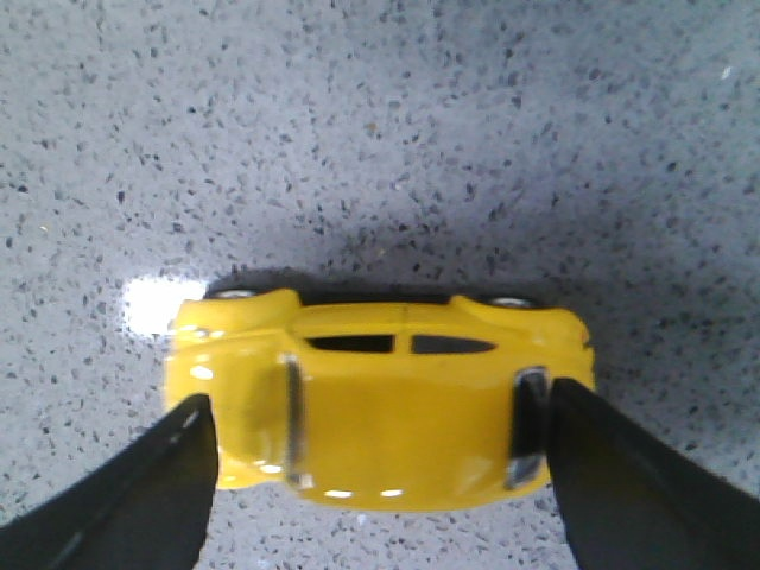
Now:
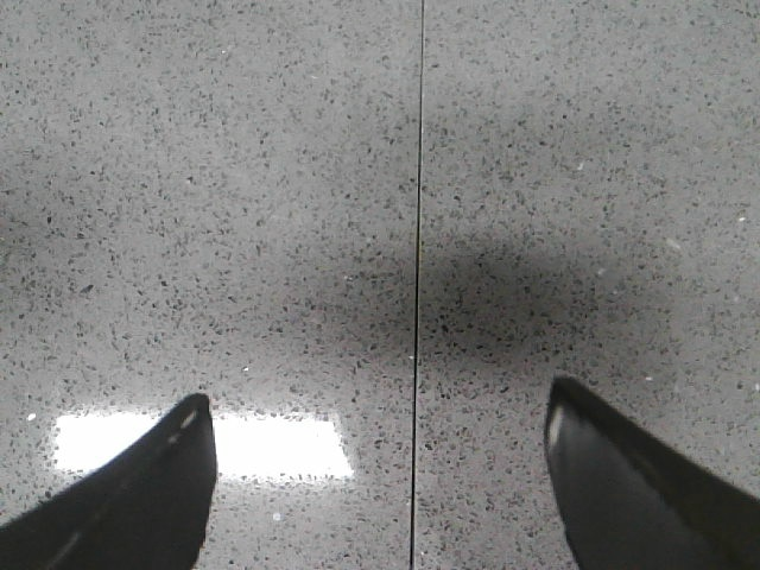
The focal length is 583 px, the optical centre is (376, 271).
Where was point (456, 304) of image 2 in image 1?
out of view
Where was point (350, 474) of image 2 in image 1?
out of view
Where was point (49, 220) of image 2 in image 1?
[121, 197]
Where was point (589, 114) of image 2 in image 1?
out of view
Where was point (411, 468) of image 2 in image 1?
out of view
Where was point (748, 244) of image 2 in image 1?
out of view
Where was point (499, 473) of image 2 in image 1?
out of view
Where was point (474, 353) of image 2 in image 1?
out of view
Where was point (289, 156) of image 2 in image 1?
[562, 82]
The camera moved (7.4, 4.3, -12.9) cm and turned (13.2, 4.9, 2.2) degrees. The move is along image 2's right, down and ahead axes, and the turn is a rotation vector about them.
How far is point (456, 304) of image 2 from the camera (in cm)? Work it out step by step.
In image 1: out of view, so can't triangulate
Depth by eye ~ 28.1 cm
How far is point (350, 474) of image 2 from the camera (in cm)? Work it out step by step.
In image 1: out of view, so can't triangulate
Depth by eye ~ 27.3 cm
